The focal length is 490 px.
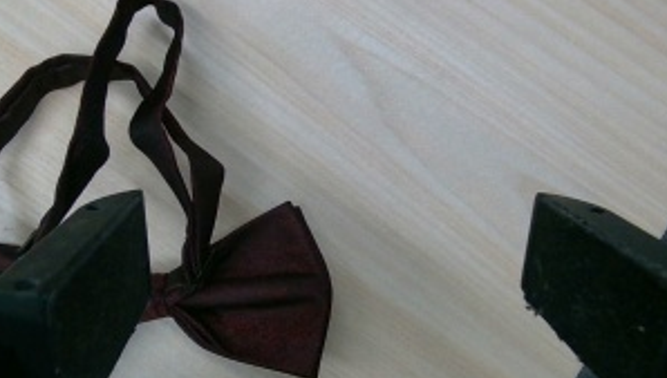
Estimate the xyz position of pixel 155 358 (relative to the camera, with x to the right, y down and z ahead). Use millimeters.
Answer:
(-64, 61, 170)

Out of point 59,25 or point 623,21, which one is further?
point 623,21

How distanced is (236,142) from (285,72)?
0.104 feet

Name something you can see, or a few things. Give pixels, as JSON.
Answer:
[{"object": "strap", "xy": [90, 121]}, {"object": "bow tie", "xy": [254, 282]}]

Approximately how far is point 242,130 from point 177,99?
27mm

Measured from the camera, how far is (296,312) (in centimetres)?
16.0

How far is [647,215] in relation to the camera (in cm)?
19.3

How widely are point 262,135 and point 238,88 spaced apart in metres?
0.02

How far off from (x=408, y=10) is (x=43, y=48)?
0.14m

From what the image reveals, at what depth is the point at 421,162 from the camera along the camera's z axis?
0.18m

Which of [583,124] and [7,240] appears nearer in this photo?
[7,240]

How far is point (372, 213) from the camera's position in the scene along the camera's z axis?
18.1 cm

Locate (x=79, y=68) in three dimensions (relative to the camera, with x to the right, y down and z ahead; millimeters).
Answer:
(-92, -44, 168)

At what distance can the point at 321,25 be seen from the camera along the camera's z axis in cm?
18.3

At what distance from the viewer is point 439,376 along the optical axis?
18.1 centimetres

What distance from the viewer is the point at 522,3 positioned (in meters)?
0.19

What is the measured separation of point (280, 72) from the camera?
18.0 centimetres
